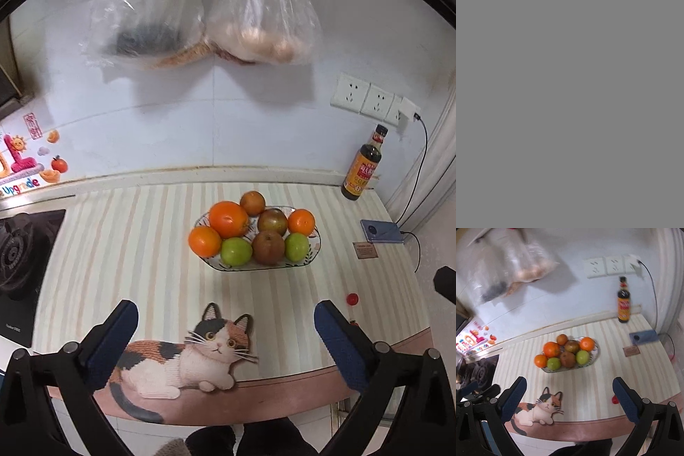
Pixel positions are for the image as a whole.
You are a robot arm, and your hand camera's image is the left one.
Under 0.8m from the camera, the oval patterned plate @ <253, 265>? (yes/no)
Yes
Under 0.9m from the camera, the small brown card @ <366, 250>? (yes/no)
Yes
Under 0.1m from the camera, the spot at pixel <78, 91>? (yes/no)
No
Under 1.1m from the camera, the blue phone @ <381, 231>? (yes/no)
Yes
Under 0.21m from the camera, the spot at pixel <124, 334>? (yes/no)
Yes
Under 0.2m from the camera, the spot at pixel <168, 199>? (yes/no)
No
